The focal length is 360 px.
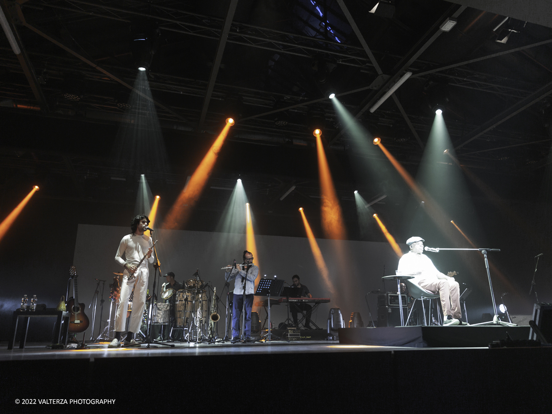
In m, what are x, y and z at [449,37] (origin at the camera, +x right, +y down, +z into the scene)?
(2.90, -2.82, 6.08)

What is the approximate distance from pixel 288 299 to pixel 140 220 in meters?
4.73

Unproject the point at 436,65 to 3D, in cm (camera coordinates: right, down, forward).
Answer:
(271, -238, 615)

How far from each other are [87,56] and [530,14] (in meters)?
6.14

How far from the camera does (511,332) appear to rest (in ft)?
12.6

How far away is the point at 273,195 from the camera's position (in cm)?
1209

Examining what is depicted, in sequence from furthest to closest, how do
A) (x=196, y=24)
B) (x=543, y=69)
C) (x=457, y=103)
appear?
(x=457, y=103), (x=543, y=69), (x=196, y=24)

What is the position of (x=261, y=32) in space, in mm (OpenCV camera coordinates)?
(-225, -2801, 5852)

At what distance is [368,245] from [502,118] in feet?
20.9

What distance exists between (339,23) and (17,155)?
8237mm

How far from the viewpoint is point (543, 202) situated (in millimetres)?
9312

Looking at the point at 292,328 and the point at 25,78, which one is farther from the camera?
the point at 292,328

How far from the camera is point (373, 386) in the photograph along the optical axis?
1.82 meters

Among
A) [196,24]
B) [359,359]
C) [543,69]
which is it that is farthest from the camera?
[543,69]

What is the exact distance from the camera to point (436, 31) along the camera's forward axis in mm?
5266

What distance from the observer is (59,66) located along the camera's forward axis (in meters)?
6.56

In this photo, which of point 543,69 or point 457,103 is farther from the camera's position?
point 457,103

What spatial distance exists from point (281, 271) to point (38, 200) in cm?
765

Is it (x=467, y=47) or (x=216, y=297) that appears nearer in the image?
(x=467, y=47)

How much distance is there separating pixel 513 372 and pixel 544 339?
121cm

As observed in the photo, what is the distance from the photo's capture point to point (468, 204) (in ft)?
33.3

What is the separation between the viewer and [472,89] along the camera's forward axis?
7.75 metres

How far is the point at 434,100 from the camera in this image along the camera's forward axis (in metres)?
7.16
